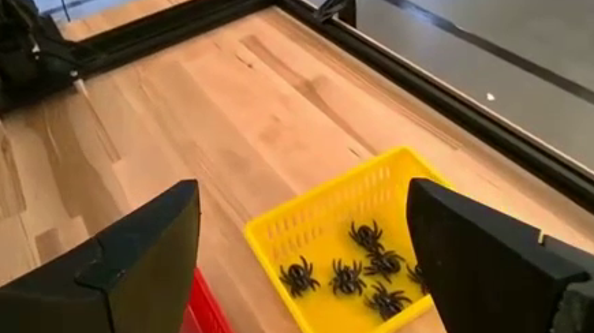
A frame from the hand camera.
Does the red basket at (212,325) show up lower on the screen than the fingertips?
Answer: yep
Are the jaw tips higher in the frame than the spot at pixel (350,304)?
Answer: yep
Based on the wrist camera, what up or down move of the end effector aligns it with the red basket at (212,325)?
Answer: down by 0.178 m
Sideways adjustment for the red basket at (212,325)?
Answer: left by 0.048 m
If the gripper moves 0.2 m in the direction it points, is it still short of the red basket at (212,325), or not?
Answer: nope
